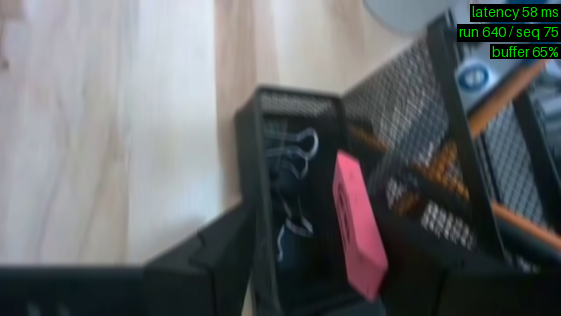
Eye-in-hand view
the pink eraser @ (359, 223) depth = 8.7 centimetres
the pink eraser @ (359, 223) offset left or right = right 1.3 centimetres
